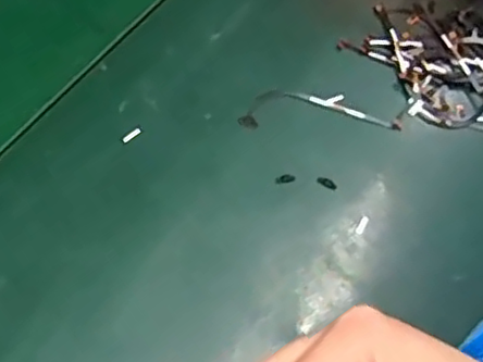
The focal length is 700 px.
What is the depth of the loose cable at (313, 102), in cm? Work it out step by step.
Opposite edges: (239, 118), (401, 122)
Real size: about 9.4 cm
Apparent size = sqrt((401 - 239)^2 + (122 - 118)^2) = 162 px
Distance from the camera = focal length * real size / apparent size = 700 * 9.4 / 162 = 40.6 cm
